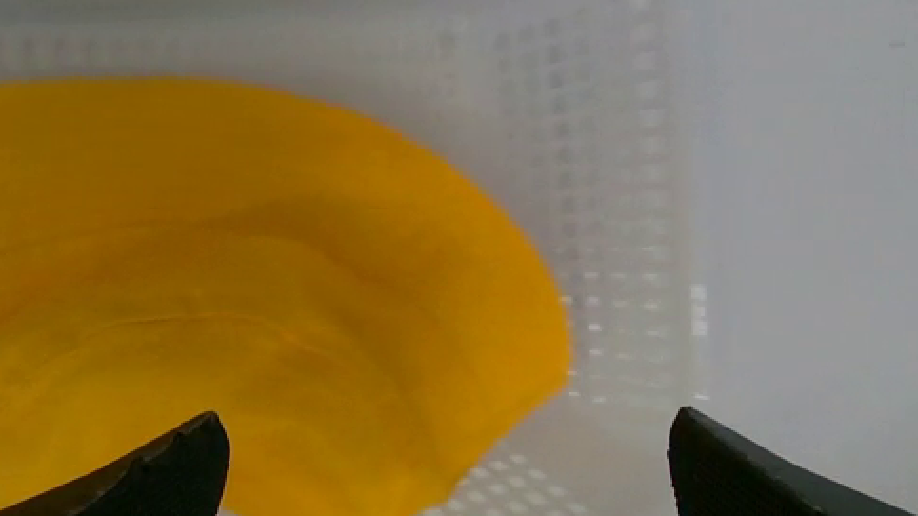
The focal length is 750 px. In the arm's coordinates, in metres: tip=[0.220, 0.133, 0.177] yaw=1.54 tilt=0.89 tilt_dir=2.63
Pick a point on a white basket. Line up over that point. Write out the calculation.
White basket: pixel (499, 16)
Where the gripper would land: (287, 358)
Offset right in the image ≈ 0.107 m
Offset up in the image ≈ 0.132 m
Image right, in the arm's axes = (cos(yaw), sin(yaw)) = (cos(1.54), sin(1.54)) = (0.031, 1.000)
Image up, in the arm's axes = (-sin(yaw), cos(yaw)) = (-1.000, 0.031)
Move = offset right × image right + offset up × image up = 0.107 × (0.031, 1.000) + 0.132 × (-1.000, 0.031) = (-0.129, 0.111) m
New position = tip + move = (0.220, 0.133) + (-0.129, 0.111) = (0.091, 0.244) m
Distance to move = √((-0.129)² + 0.111²) = 0.170 m
Lined up already (within 0.02 m)? 0.170 ≥ 0.02, so no
